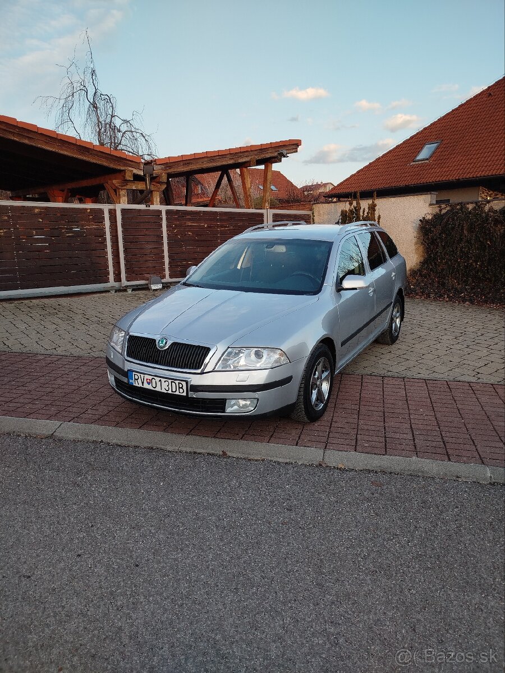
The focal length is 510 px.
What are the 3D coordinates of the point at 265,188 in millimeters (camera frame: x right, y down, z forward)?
(428, -4815, 16703)

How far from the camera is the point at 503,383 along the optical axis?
18.5ft

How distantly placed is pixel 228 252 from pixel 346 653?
4.37 meters

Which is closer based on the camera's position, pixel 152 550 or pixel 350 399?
pixel 152 550

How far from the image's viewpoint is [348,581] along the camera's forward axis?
8.38ft

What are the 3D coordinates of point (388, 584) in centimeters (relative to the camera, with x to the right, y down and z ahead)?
(67, 122, 253)

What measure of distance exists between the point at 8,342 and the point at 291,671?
6794mm

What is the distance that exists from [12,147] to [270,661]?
1285 cm

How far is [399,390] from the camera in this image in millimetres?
5395

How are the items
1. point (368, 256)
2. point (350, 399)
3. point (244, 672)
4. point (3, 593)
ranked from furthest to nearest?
point (368, 256) > point (350, 399) > point (3, 593) > point (244, 672)

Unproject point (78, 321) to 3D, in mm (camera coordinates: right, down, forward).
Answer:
(-3067, -263, 9094)

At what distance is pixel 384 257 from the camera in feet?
22.3

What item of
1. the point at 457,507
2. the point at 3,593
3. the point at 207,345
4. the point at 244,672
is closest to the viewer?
the point at 244,672

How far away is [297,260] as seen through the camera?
5.27 metres

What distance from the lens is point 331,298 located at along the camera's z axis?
188 inches

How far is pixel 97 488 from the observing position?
347 centimetres

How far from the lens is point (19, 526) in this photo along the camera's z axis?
3.05 metres

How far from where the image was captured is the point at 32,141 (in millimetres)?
11094

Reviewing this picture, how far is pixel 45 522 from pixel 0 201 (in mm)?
8660

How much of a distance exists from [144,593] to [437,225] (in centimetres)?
1141

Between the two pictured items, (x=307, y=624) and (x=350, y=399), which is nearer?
(x=307, y=624)

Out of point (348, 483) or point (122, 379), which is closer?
point (348, 483)

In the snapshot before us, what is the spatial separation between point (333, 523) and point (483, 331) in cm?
629
